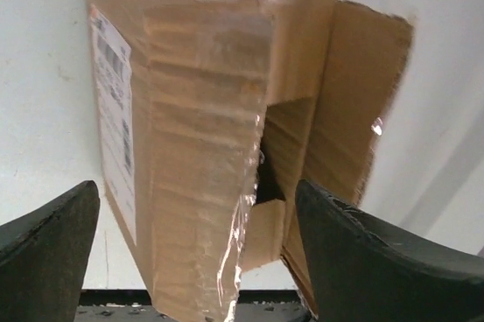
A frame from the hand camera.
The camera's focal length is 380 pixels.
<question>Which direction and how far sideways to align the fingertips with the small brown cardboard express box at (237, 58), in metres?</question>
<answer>Roughly 0.015 metres right.</answer>
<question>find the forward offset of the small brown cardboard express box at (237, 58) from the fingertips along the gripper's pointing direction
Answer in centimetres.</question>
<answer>2.9 centimetres or so.</answer>
